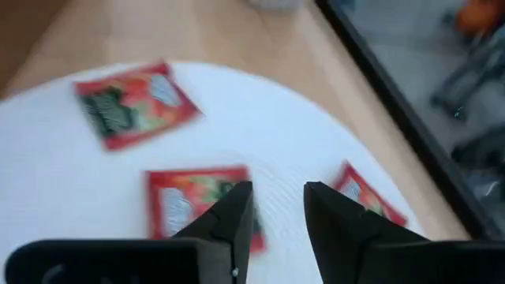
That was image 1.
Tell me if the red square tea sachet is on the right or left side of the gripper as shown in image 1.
Left
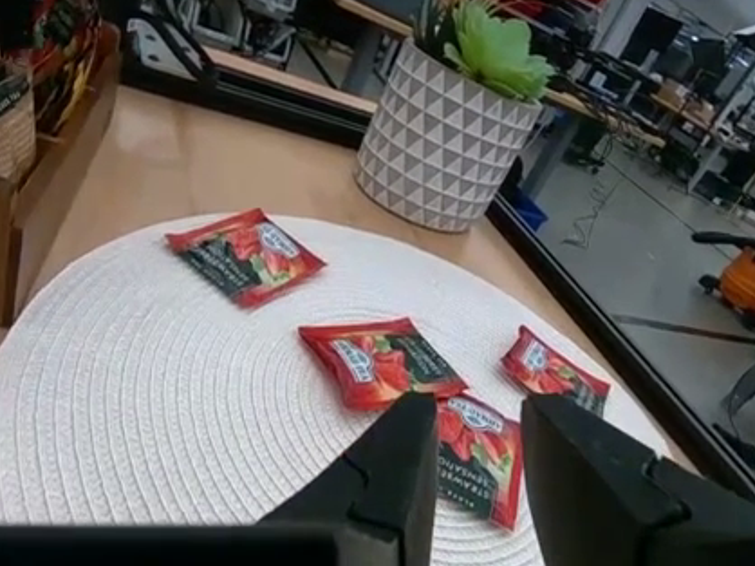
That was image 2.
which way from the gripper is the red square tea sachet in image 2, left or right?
Right
